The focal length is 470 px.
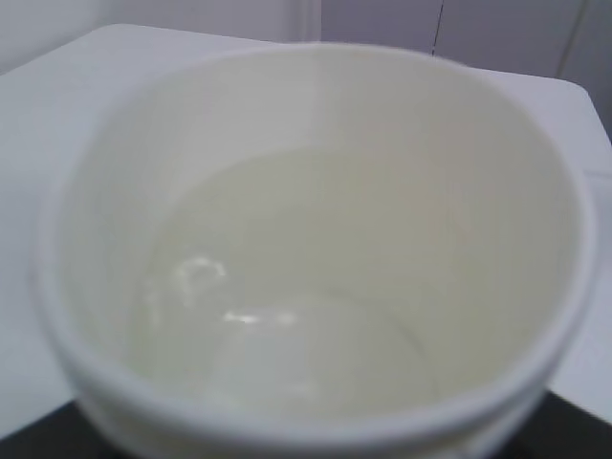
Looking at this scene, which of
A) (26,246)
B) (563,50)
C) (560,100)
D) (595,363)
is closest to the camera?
(595,363)

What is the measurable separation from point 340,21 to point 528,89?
3.464 ft

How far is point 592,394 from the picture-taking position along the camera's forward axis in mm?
208

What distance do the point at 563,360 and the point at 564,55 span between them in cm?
150.0

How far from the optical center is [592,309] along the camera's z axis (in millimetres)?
246

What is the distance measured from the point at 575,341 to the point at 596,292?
0.138 feet

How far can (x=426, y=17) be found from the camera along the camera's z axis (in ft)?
4.66

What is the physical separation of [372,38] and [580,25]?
23.64 inches

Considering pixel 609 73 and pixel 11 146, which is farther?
pixel 609 73

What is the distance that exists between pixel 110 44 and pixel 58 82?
10.8 centimetres

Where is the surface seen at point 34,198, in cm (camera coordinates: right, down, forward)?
(-18.0, -1.0, 31.5)

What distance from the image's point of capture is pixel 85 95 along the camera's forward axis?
436 mm

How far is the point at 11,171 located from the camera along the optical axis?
0.34 metres

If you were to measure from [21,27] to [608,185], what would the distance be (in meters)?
0.56

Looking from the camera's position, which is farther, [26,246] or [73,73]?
[73,73]

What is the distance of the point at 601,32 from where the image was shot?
138.4cm

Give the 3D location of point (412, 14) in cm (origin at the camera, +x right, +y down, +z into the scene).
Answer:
(31.9, -59.6, 141.8)

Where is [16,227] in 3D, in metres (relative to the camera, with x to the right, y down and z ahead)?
(-0.177, 0.008, 0.291)

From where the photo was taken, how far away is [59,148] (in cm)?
36.2

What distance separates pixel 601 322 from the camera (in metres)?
0.24

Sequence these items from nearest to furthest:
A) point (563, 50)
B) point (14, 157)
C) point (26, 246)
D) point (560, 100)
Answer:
point (26, 246), point (14, 157), point (560, 100), point (563, 50)

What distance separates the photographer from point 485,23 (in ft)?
4.64
